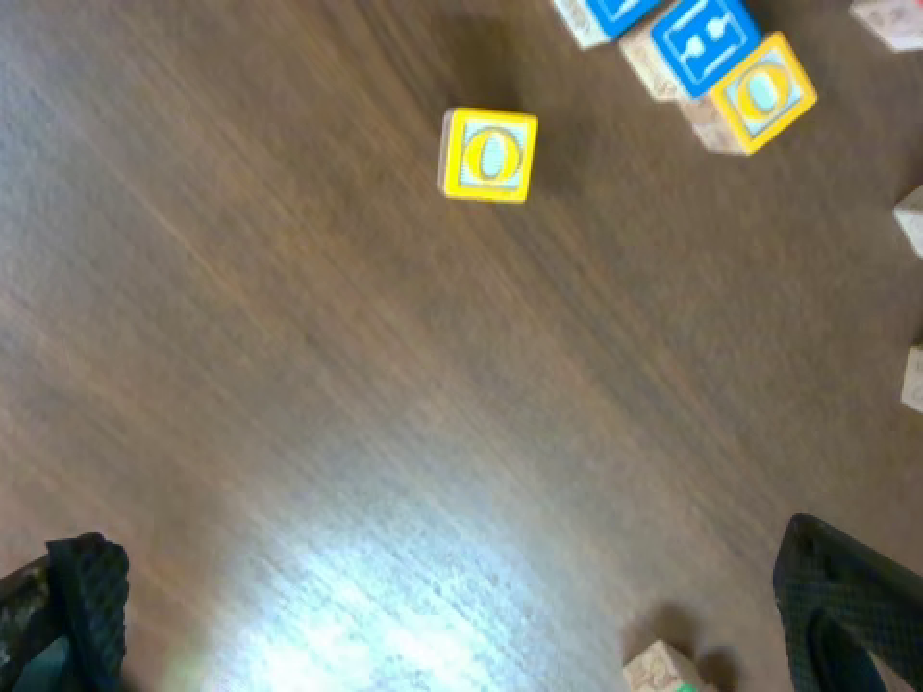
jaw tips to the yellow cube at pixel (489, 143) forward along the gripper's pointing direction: 15.8 centimetres
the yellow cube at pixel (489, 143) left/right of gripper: right
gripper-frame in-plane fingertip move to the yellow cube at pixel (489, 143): 2.1 centimetres right / 4.0 centimetres up
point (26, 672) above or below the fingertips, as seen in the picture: below
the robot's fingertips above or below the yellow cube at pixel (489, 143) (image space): below
